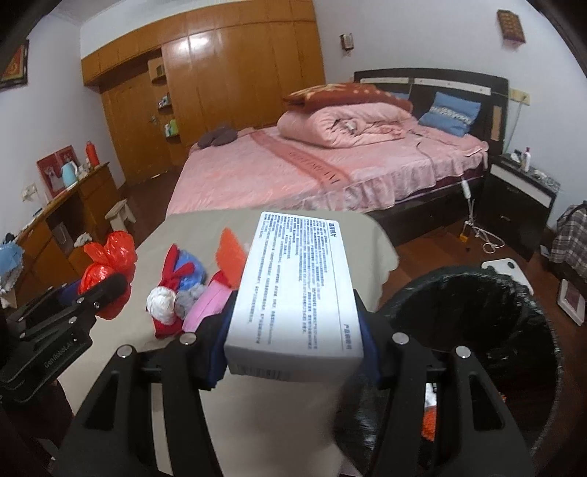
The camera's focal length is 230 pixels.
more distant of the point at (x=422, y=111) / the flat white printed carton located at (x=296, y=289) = The point at (x=422, y=111).
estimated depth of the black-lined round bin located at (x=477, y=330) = 0.269 m.
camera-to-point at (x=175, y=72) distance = 2.074 m.
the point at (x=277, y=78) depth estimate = 2.623 m.
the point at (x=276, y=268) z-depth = 0.112 m.
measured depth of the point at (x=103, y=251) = 0.138 m.
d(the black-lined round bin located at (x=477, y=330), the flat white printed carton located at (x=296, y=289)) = 0.381 m.
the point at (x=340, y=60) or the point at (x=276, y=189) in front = The point at (x=276, y=189).
